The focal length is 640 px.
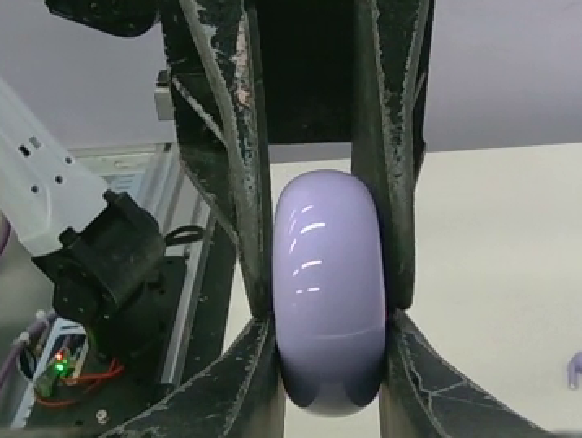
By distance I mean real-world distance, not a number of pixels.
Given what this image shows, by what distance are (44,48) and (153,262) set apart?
0.366 meters

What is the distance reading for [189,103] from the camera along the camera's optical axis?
17.3 cm

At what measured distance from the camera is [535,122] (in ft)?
2.527

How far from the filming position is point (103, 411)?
524 millimetres

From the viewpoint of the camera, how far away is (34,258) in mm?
485

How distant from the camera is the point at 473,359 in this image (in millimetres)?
518

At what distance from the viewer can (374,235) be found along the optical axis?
4.61 inches

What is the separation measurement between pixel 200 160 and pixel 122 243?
329mm

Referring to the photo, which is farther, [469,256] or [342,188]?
[469,256]

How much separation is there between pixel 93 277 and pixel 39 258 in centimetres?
4.5

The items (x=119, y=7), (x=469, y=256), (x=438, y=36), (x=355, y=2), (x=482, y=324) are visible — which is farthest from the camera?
(x=438, y=36)

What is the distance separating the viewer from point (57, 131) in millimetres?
825

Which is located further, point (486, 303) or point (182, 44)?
point (486, 303)

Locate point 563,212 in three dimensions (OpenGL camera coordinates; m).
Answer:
(0.280, 0.007, -0.632)

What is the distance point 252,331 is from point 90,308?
1.297 feet

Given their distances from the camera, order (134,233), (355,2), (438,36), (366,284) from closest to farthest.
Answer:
(366,284), (355,2), (134,233), (438,36)

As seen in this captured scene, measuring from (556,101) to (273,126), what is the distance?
654 millimetres

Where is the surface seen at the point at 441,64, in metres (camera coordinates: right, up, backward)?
(0.174, 0.178, -0.727)

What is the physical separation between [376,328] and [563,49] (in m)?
0.693

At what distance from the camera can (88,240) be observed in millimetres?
474

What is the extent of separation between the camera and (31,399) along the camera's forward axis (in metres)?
0.550

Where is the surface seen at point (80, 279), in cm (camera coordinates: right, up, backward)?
(-15.4, -4.5, -47.7)

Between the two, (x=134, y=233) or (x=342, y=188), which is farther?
(x=134, y=233)
